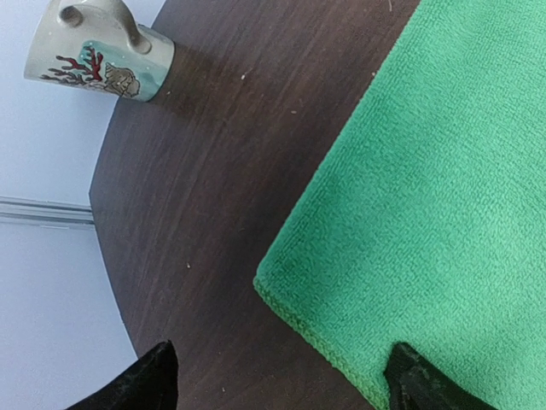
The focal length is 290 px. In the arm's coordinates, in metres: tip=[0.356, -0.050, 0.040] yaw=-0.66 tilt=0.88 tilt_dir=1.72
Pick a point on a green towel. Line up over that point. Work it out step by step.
Green towel: pixel (412, 241)
Spot straight below the gripper: (320, 346)
Gap right in the picture ≈ 0.038 m
Gap up in the picture ≈ 0.044 m
Picture right, in the arm's axes = (cos(yaw), sin(yaw)) = (cos(-0.66), sin(-0.66)) = (0.790, -0.613)
Picture up, in the arm's axes = (-sin(yaw), cos(yaw)) = (0.613, 0.790)
Move = gap right × picture right + gap up × picture up = 0.038 × (0.790, -0.613) + 0.044 × (0.613, 0.790) = (0.057, 0.011) m
New position = tip + move = (0.356, -0.050) + (0.057, 0.011) = (0.413, -0.039) m
Length of the move = √(0.057² + 0.011²) = 0.058 m
Already lined up (within 0.02 m)? 0.058 ≥ 0.02, so no
